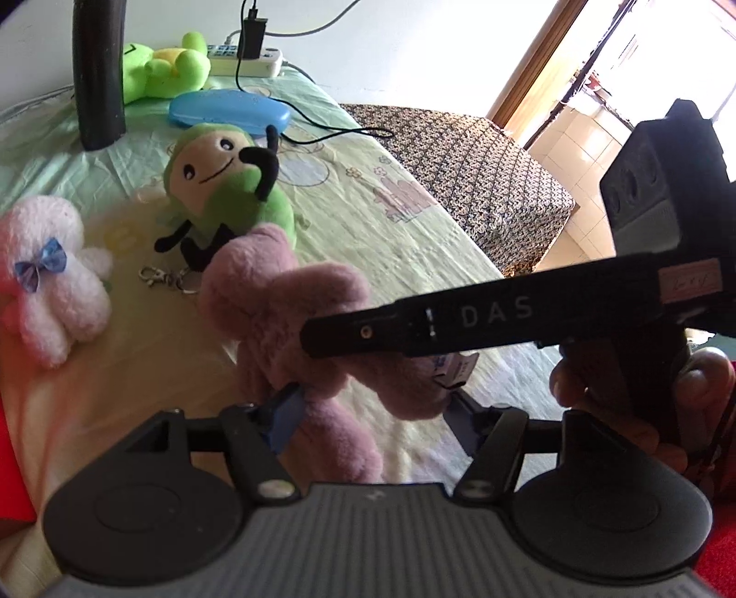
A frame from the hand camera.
depth of pixel (370, 346)
(in cm)
Answer: Pixel (370, 346) has a depth from the camera of 12.8 centimetres.
camera to pixel (289, 173) longer than camera to pixel (583, 297)? Answer yes or no.
Answer: Yes.
distance pixel (583, 297) and pixel (116, 293)
(in cm)
Answer: The distance separating pixel (583, 297) and pixel (116, 293) is roughly 26.6 centimetres.
Are the camera and pixel (116, 293) separated by more than 9.1 centimetres? Answer yes or no.
Answer: Yes.
